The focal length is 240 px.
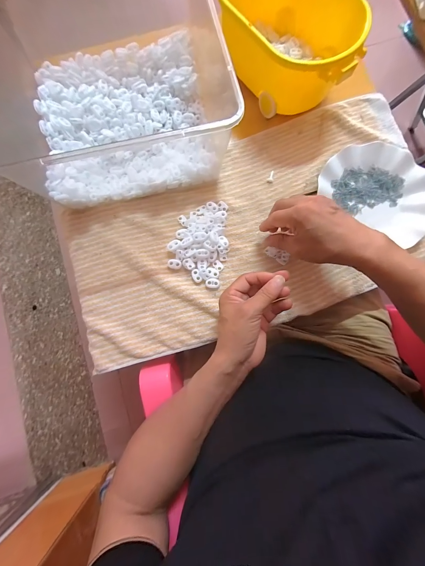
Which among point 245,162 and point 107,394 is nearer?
point 245,162

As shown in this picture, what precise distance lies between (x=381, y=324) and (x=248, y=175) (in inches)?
13.66

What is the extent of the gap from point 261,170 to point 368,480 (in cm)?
42.1

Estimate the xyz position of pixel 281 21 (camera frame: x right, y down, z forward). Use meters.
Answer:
(0.123, -0.467, 0.421)

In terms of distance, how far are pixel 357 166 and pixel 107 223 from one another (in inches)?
16.95

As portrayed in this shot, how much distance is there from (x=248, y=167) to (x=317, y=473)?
421 mm

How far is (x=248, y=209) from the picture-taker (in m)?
0.394

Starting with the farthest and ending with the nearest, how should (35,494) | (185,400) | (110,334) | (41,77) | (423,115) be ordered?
(423,115) > (35,494) > (41,77) > (110,334) > (185,400)

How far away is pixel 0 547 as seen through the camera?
513mm

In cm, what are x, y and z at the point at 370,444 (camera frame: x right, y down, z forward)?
(15.1, 15.5, 22.5)

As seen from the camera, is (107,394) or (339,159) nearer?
(339,159)

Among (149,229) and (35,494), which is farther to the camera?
(35,494)

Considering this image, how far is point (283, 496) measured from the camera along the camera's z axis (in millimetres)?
211

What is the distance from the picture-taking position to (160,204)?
39.7 cm

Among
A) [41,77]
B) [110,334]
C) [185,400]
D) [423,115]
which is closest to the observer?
[185,400]

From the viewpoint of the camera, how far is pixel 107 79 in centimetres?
40.7

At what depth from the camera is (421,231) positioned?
14.54 inches

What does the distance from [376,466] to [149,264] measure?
354 millimetres

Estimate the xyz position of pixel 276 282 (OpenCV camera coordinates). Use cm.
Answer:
(8.0, -0.1, 29.5)

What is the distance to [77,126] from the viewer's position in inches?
15.32

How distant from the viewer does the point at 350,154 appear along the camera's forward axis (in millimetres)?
391

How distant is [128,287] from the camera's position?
373mm

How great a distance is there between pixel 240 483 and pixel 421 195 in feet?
1.597
